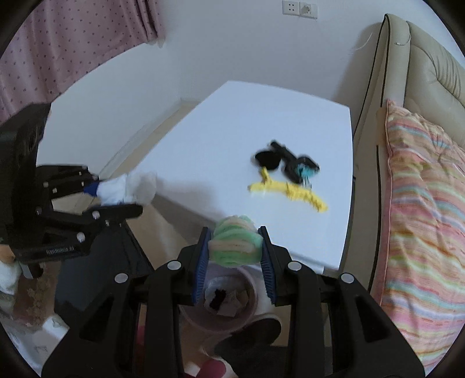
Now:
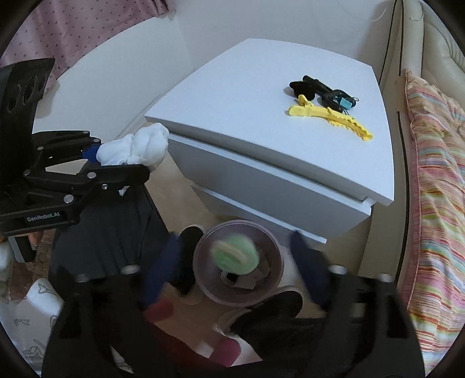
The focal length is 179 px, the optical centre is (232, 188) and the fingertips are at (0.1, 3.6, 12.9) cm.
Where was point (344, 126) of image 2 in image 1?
[301, 199]
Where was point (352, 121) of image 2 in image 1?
[309, 195]
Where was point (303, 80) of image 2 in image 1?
[270, 148]
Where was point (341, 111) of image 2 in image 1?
[301, 182]
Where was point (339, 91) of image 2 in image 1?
[304, 158]
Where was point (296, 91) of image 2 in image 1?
[261, 161]
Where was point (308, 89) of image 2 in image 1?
[273, 157]
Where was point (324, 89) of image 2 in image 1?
[289, 157]
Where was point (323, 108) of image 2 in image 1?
[282, 183]
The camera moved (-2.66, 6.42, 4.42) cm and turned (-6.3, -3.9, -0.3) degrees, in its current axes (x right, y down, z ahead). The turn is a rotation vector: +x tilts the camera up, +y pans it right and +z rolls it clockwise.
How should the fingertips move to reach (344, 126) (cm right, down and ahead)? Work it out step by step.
Same point in image 1: (301, 199)
Lens distortion: too large to triangulate
Estimated depth ≈ 17.5 cm
Right of the camera ≈ 13.4 cm
Down from the camera ≈ -7.4 cm
Offset = (right, down, depth) - fingertips = (13.4, -7.4, 17.5) - (0.1, 3.6, 12.9) = (13.3, -11.0, 4.6) cm
Between the fingers? no
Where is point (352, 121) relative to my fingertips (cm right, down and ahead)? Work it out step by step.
Same point in image 1: (309, 195)
Lens distortion: too large to triangulate
Estimated depth ≈ 16.3 cm
Right of the camera ≈ 13.9 cm
Down from the camera ≈ -7.8 cm
Offset = (right, down, depth) - fingertips = (13.9, -7.8, 16.3) - (0.1, 3.6, 12.9) = (13.8, -11.4, 3.4) cm
Between the fingers? no
